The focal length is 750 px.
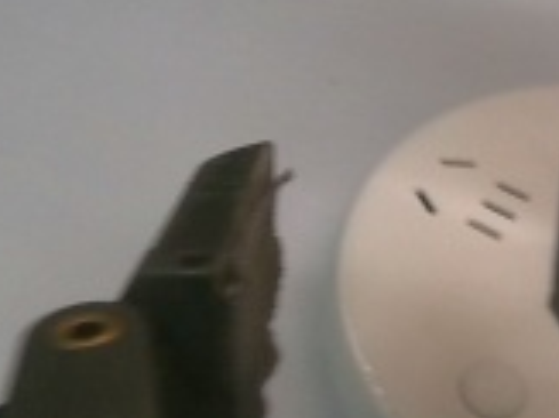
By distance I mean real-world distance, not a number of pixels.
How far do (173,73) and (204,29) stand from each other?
0.080 feet

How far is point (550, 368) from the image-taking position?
0.135 meters

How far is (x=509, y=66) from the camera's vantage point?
9.15 inches

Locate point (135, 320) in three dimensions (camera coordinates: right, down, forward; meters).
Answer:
(-0.013, 0.010, 0.073)

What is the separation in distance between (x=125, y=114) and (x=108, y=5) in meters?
0.061

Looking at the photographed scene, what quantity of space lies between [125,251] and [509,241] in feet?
0.329

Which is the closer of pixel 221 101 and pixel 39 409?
pixel 39 409

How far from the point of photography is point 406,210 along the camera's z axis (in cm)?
16.2

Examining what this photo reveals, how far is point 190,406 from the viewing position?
0.254 ft

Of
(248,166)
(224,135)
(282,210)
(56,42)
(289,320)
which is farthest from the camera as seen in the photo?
(56,42)

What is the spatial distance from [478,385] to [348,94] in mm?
119

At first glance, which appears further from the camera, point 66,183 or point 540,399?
point 66,183

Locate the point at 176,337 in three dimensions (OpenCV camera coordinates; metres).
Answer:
(-0.010, 0.013, 0.075)

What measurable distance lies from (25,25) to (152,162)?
0.294 ft

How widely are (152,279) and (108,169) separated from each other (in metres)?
0.152

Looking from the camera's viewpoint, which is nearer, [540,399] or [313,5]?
[540,399]

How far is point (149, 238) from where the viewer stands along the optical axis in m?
0.203

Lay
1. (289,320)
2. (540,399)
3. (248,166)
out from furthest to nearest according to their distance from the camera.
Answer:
(289,320)
(540,399)
(248,166)

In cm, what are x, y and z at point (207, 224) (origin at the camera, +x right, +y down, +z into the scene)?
(-0.8, 0.2, 8.4)

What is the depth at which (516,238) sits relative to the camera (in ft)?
0.503

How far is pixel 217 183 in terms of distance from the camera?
3.72 inches

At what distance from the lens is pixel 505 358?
0.452ft

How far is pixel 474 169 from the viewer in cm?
16.7
